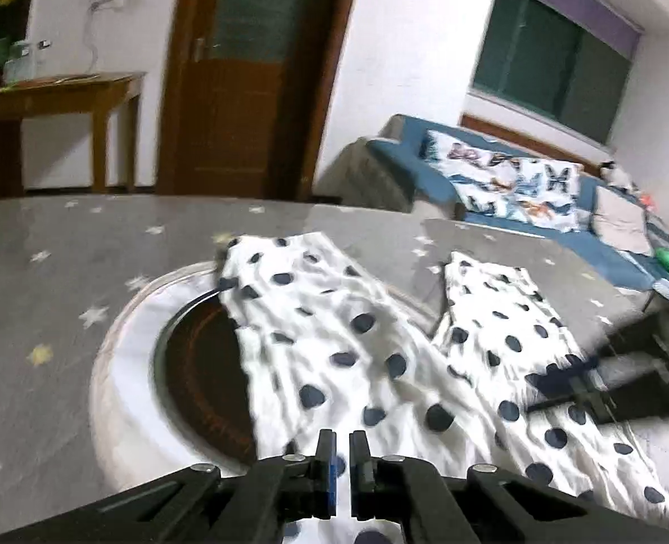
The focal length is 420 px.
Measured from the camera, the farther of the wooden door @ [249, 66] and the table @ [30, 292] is the wooden door.
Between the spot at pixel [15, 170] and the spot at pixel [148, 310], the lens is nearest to the spot at pixel [148, 310].
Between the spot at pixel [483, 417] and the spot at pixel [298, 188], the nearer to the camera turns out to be the spot at pixel [483, 417].
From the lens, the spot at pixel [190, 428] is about 0.8 feet away.
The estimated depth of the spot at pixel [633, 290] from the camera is 6.9 feet.
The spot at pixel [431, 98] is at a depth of 7.3 feet.
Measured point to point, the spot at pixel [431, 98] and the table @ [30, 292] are 7.6 feet apart.
